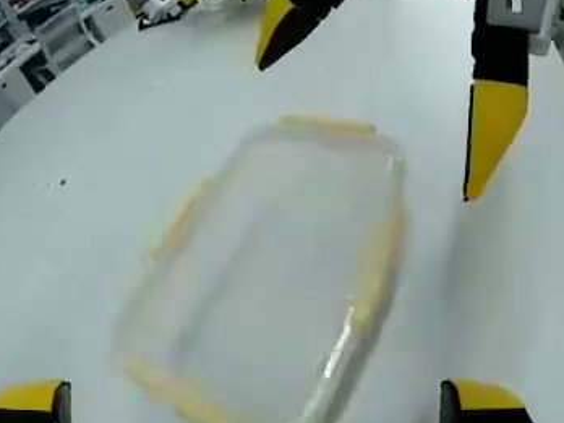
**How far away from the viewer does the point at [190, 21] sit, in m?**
0.74 m

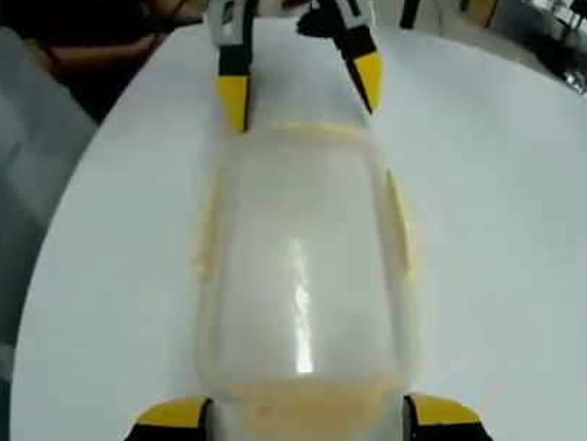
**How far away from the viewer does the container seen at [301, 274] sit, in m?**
0.16 m

